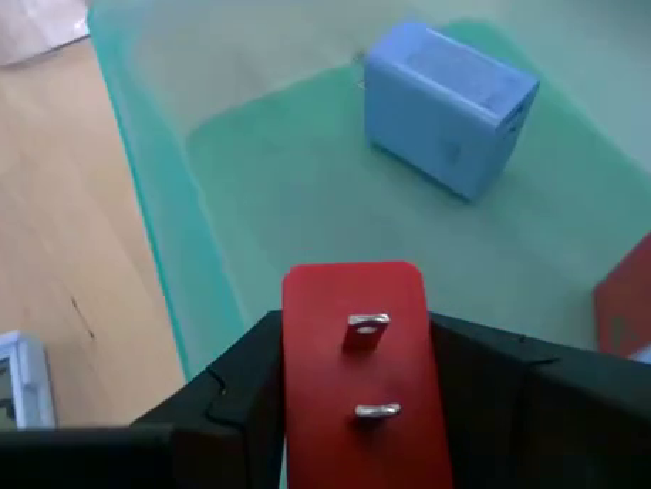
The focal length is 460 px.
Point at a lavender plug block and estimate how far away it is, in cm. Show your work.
Location: (448, 104)
Edge pixels: (410, 163), (467, 45)
Span in the image = √((467 − 410)² + (163 − 45)²) = 131 px
Actual span ≈ 4.8 cm
Distance = focal length × actual span ÷ span in the image = 460 × 4.8 ÷ 131 = 16.9 cm
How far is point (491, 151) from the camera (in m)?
0.157
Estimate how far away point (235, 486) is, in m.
0.056
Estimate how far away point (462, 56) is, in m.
0.158
